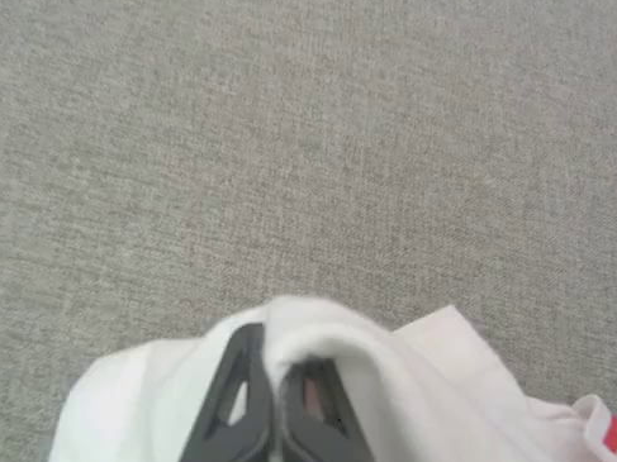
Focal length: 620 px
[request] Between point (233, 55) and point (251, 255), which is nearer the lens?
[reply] Weighing point (251, 255) against point (233, 55) for camera distance, the nearer is point (251, 255).
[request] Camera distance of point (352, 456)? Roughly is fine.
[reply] Point (352, 456) sits 73 mm from the camera.
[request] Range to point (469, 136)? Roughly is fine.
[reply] Point (469, 136) is at a depth of 201 mm.
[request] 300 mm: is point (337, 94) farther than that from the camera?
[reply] no
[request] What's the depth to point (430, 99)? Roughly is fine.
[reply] The z-distance from the camera to point (430, 99) is 205 mm.
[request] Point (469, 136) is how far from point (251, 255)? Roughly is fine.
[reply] The 3D distance between point (251, 255) and point (469, 136) comes to 85 mm.
